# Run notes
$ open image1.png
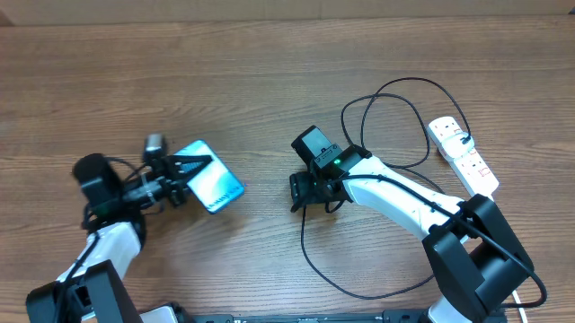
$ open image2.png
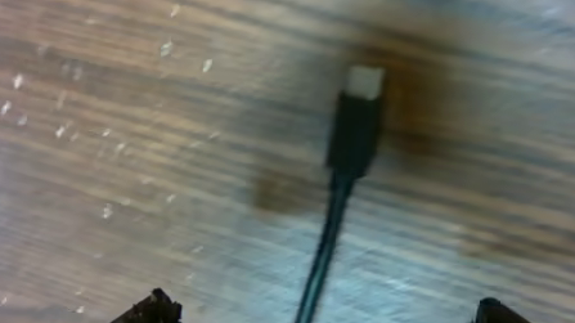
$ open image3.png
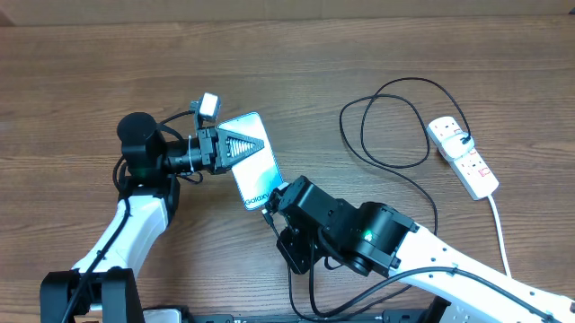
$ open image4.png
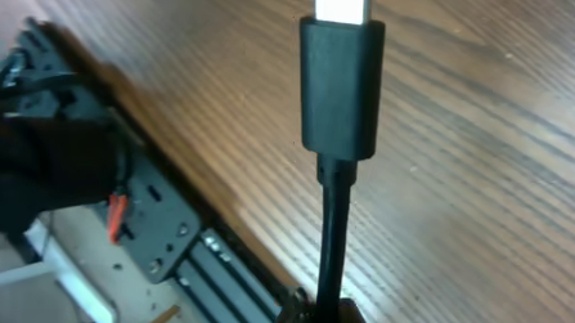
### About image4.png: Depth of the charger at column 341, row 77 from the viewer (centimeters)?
7.7 centimetres

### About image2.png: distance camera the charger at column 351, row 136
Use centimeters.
10.6 centimetres

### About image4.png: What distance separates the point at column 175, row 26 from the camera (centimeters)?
33.1 centimetres

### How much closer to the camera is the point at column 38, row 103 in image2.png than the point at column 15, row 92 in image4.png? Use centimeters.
21.8 centimetres

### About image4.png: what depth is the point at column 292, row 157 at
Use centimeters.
28.7 centimetres

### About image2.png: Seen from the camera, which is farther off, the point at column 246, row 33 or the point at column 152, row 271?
the point at column 152, row 271

